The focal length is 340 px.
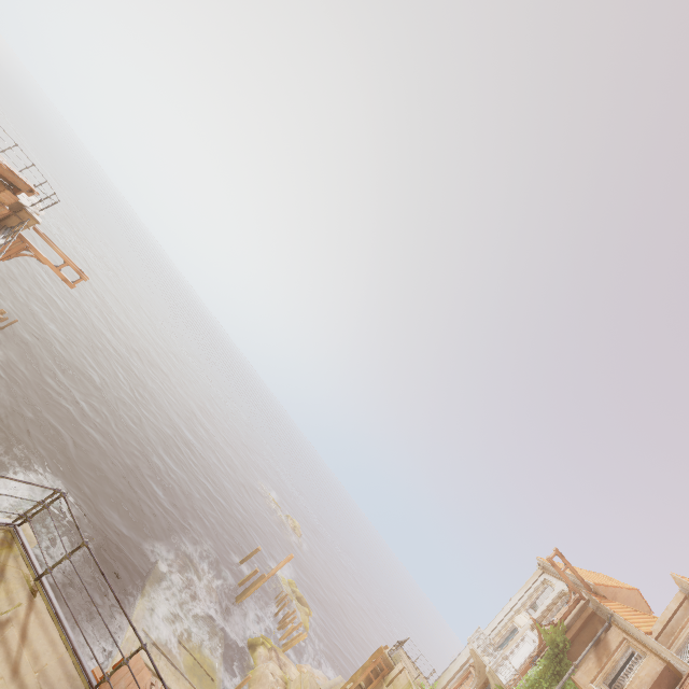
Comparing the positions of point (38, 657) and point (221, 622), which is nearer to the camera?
point (38, 657)

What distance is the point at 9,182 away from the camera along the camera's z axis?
1430cm

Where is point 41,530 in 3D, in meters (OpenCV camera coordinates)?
(-14.98, 9.18, 17.03)

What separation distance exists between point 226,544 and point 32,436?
22184mm

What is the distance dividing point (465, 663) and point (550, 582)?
27.9 feet

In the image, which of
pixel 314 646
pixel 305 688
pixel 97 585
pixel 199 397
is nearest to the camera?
pixel 97 585

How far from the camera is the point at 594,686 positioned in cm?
1848

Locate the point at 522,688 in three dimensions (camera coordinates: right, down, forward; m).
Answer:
(10.49, 20.25, 20.28)

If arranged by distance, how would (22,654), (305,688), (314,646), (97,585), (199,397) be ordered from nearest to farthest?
1. (22,654)
2. (97,585)
3. (305,688)
4. (314,646)
5. (199,397)

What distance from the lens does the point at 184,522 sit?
3116 centimetres

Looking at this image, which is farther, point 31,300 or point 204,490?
point 204,490

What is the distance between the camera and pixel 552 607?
2384cm

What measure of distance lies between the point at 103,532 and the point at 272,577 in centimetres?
2506

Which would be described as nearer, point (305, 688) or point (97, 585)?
point (97, 585)

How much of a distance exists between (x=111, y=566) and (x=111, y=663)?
6.35m

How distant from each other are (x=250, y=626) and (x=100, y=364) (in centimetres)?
3032

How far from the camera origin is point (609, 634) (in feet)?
65.0

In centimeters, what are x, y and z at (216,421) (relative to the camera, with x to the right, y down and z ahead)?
(-2694, 1626, 7275)

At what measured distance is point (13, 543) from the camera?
662cm

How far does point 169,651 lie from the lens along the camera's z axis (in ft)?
59.5

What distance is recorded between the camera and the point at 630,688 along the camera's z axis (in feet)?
57.6

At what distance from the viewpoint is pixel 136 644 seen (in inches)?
651

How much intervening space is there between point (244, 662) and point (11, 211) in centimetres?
3019
